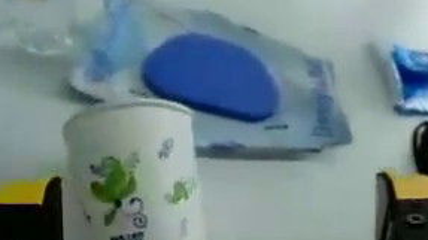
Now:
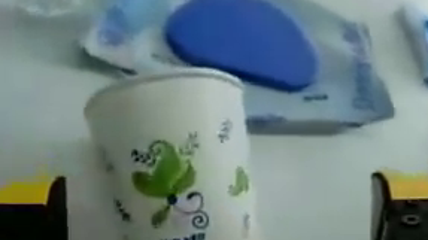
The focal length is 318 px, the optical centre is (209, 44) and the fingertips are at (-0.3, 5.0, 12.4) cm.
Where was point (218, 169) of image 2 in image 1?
[157, 180]
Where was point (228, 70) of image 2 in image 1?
[190, 103]
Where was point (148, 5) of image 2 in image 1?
[128, 47]
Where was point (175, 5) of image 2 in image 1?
[152, 47]
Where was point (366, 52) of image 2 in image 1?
[328, 85]
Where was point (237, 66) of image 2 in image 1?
[203, 100]
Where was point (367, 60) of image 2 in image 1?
[329, 92]
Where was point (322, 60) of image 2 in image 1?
[285, 93]
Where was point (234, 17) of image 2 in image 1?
[204, 57]
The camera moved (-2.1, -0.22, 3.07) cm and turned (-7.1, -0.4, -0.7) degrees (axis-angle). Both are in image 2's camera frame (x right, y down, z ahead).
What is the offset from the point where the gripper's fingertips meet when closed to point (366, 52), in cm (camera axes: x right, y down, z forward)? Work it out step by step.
Same point in image 1: (328, 85)
Lens distortion: too large to triangulate
Depth by eye ≈ 23.3 cm
Right of the camera ≈ 12.6 cm
Down from the camera ≈ 0.6 cm
From the fingertips = (right, down, depth) − fingertips = (12.6, 0.6, 23.3) − (-0.3, 5.0, 12.4) = (12.9, -4.4, 10.9) cm
Is that point where the fingertips would close? no
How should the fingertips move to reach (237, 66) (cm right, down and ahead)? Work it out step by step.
Same point in image 1: (203, 100)
Lens distortion: small
With the camera's turn undone = (203, 100) rotated by (7.1, 0.4, 0.7) degrees = (205, 60)
Shift in x = 205 − 237 = -32 px
Pixels from centre = 205 − 209 = -4 px
Depth = (focal length × move right − pixels from centre × move ahead) / shift = (318 × (-2.1) − (-4) × 3.07) / (-32) = (-667.8 − (-12.28)) / (-32) = -655.52 / (-32) = 20.5 cm
Right of the camera = (x − centre x) × depth / focal length = (237 − 209) × 20.5 / 318 = 1.8 cm
Down from the camera = (y − centre y) × depth / focal length = (66 − 44) × 20.5 / 318 = 1.4 cm
From the fingertips = (right, down, depth) − fingertips = (1.8, 1.4, 20.5) − (-0.3, 5.0, 12.4) = (2.1, -3.6, 8.1) cm
Is that point where the fingertips would close? no
